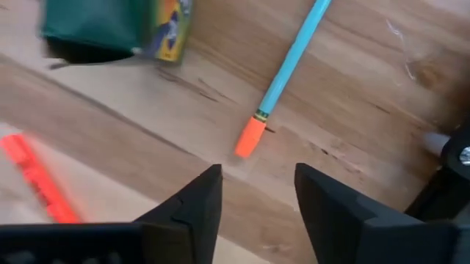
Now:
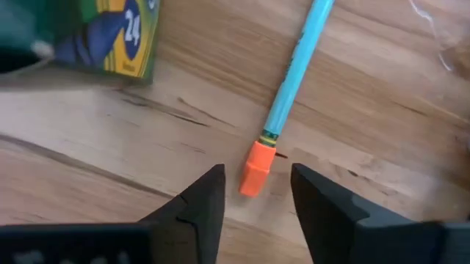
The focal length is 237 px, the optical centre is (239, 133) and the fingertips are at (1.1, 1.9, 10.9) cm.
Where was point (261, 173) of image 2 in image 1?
[253, 140]
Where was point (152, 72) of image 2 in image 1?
[182, 58]
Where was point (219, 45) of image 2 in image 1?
[232, 42]
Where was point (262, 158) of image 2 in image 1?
[255, 129]
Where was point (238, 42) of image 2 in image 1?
[246, 40]
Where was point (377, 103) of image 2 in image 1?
[350, 98]
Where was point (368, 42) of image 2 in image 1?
[348, 50]
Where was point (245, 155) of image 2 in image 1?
[242, 126]
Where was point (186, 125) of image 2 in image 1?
[202, 100]
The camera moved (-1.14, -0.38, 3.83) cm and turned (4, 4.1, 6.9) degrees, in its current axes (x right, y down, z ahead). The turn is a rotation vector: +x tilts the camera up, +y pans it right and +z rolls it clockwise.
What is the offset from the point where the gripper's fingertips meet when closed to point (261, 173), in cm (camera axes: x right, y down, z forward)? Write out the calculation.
Match in image 1: (253, 140)
Lens distortion: small
With the camera's turn undone = (253, 140) rotated by (-4, -4.1, -6.9) degrees = (238, 156)
Parallax in x = 238 − 261 = -23 px
Pixels from centre = 238 − 239 = -1 px
Depth = (focal length × move right − pixels from centre × move ahead) / parallax = (237 × (-1.14) − (-1) × 3.83) / (-23) = (-270.18 − (-3.83)) / (-23) = -266.35 / (-23) = 11.6 cm
Right of the camera = (x − centre x) × depth / focal length = (261 − 239) × 11.6 / 237 = 1.1 cm
Down from the camera = (y − centre y) × depth / focal length = (173 − 133) × 11.6 / 237 = 2.0 cm
Offset = (right, down, depth) − fingertips = (1.1, 2.0, 11.6) − (1.1, 1.9, 10.9) = (0.0, 0.1, 0.7) cm
Is that point where the fingertips would close? maybe
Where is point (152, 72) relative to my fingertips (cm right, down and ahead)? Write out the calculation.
Match in image 1: (182, 58)
Lens distortion: small
With the camera's turn undone = (182, 58) rotated by (-4, -4.1, -6.9) degrees = (157, 83)
Parallax in y = 83 − 72 = 11 px
Pixels from centre = 83 − 133 = -50 px
Depth = (focal length × move down − pixels from centre × move ahead) / parallax = (237 × (-0.38) − (-50) × 3.83) / 11 = (-90.06 − (-191.5)) / 11 = 101.44 / 11 = 9.2 cm
Right of the camera = (x − centre x) × depth / focal length = (152 − 239) × 9.2 / 237 = -3.4 cm
Down from the camera = (y − centre y) × depth / focal length = (72 − 133) × 9.2 / 237 = -2.4 cm
Offset = (right, down, depth) − fingertips = (-3.4, -2.4, 9.2) − (1.1, 1.9, 10.9) = (-4.5, -4.3, -1.7) cm
Is that point where the fingertips would close? no
